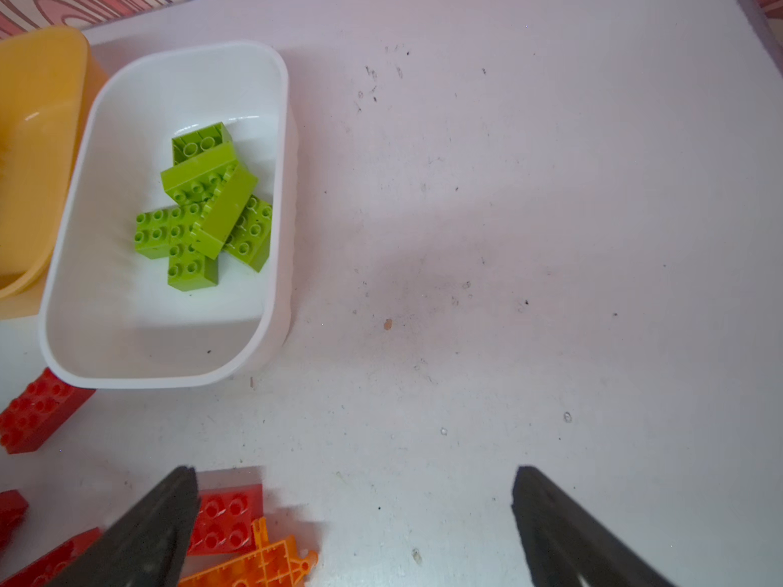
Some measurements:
[request] Which side of the frame should the arm head for if it wants to touch the studs-up red lego located at (35, 414): left or right?
A. right
B. left
[reply] B.
[request] If the robot finishes with the lime green brick located at (193, 179) and moves on to the studs-up red lego located at (35, 414), is its sideways motion in the image to the right or left?
A. left
B. right
[reply] A.
